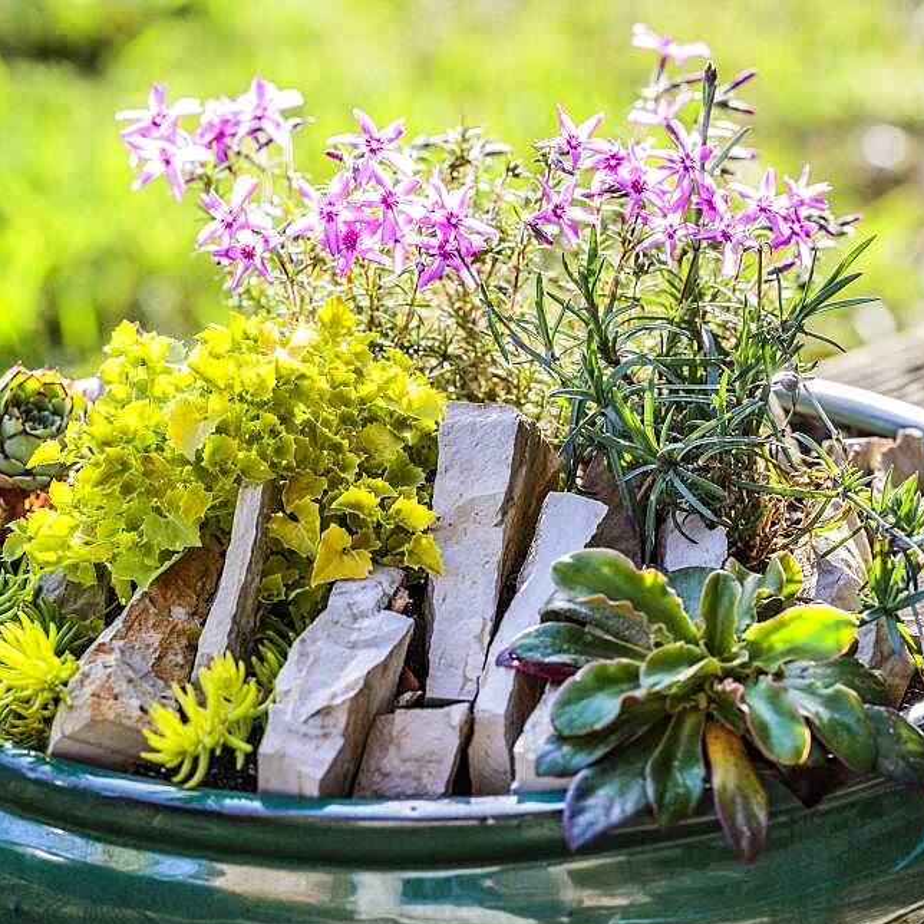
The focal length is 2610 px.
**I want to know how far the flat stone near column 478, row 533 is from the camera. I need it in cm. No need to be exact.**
The camera is 77 centimetres from the flat stone near column 478, row 533.

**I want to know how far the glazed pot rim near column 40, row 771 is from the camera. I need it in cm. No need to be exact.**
The camera is 69 centimetres from the glazed pot rim near column 40, row 771.

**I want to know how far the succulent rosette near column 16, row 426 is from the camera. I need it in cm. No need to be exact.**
The camera is 84 centimetres from the succulent rosette near column 16, row 426.

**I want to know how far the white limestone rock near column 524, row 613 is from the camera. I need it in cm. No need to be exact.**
The camera is 75 centimetres from the white limestone rock near column 524, row 613.

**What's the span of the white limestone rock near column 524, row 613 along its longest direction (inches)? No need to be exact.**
Probably 3 inches.

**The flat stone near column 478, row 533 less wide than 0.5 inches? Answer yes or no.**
no

